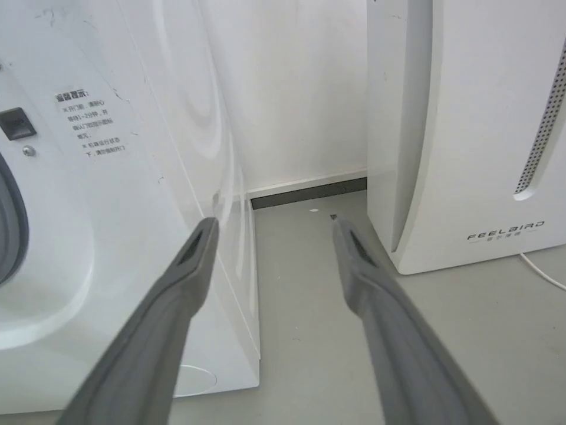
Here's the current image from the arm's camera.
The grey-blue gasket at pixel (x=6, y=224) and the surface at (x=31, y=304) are 13.0 cm apart.
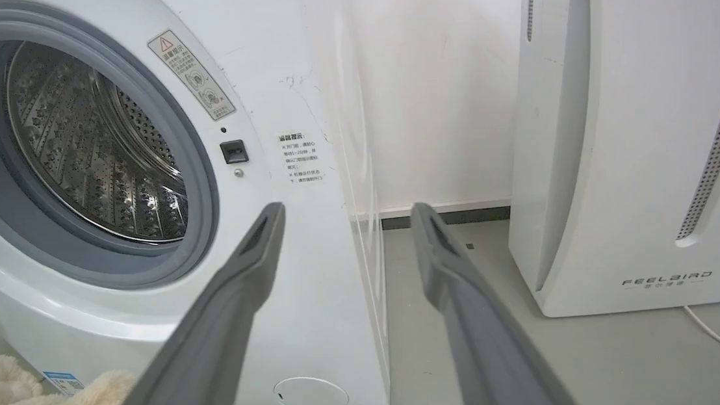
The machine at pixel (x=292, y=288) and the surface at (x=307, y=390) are 21.8 cm apart.
